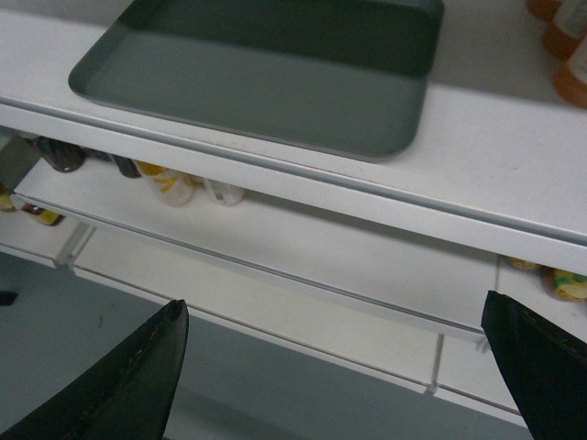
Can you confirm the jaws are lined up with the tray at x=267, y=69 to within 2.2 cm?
Nope.
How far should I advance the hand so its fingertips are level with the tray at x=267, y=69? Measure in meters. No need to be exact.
0.33
